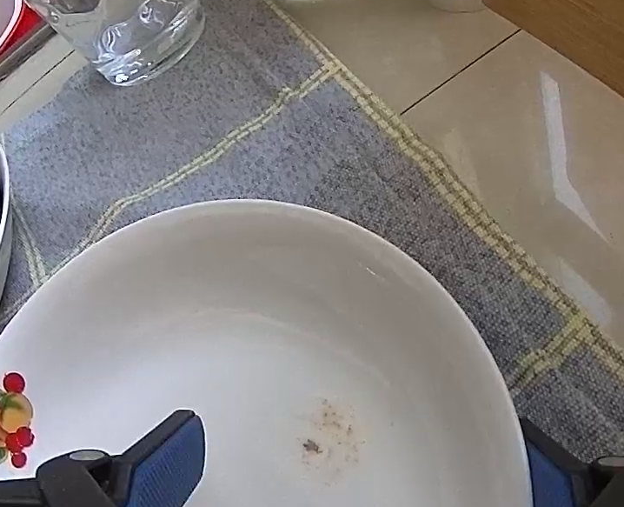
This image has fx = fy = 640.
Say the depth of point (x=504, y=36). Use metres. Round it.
0.24 m.
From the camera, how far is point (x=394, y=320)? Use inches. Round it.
6 in.
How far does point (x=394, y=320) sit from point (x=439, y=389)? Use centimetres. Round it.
2 cm.
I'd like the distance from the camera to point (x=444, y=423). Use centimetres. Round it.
14 cm.
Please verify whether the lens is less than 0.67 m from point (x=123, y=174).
Yep.
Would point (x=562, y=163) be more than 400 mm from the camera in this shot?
Nope.
